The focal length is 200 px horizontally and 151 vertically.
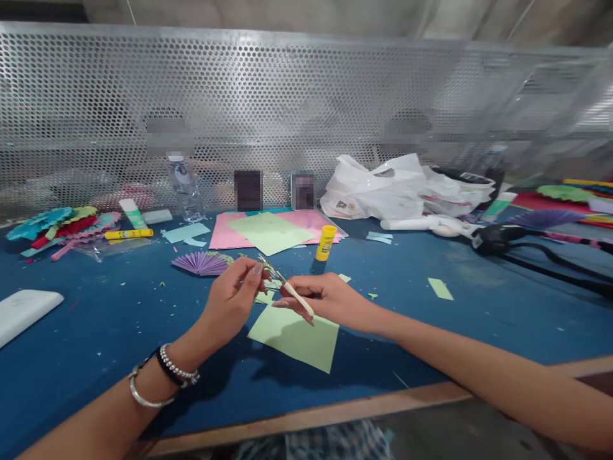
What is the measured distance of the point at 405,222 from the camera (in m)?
0.58

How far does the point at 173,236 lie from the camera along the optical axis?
441mm

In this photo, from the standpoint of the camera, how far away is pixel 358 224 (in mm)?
604

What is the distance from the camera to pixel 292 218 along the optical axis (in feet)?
1.93

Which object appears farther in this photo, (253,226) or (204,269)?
(253,226)

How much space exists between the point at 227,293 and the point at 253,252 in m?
0.22

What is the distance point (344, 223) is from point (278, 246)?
9.45 inches

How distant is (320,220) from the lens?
599 mm

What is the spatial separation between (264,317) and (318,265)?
0.567 ft

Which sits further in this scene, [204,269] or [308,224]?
[308,224]

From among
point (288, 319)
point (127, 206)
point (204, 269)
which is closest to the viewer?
point (288, 319)

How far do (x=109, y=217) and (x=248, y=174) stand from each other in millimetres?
415

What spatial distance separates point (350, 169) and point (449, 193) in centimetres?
29.6

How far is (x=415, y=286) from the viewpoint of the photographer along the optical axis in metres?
0.40

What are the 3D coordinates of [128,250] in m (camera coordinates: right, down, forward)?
(-0.392, 0.061, 0.371)

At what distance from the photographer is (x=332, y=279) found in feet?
0.78

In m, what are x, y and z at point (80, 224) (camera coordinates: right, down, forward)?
(-0.557, -0.016, 0.388)

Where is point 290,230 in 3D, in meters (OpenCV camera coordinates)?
(-0.043, 0.003, 0.517)

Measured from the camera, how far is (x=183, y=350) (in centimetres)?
16.6

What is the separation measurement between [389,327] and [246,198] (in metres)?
0.55

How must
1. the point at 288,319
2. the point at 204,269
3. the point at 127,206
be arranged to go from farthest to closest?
the point at 127,206
the point at 204,269
the point at 288,319

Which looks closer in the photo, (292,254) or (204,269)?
(204,269)

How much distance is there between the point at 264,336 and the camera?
0.26 metres
